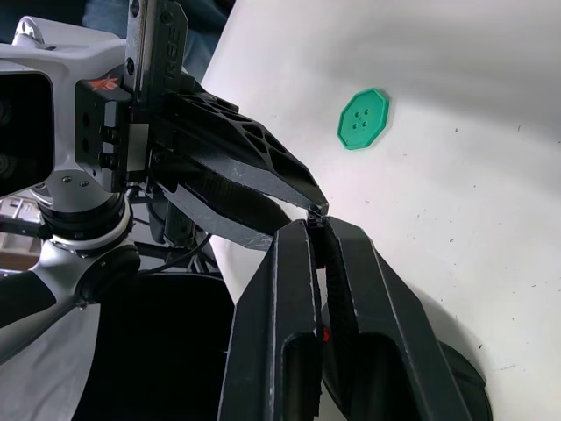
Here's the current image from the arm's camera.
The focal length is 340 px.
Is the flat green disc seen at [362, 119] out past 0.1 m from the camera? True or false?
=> True.
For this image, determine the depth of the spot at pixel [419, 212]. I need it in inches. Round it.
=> 8 in.
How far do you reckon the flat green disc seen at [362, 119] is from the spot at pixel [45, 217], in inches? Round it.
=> 10 in.
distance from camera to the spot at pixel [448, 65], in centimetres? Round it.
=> 21 cm.
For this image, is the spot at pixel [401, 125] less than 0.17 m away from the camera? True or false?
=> False.
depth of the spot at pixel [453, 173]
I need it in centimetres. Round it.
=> 19 cm.
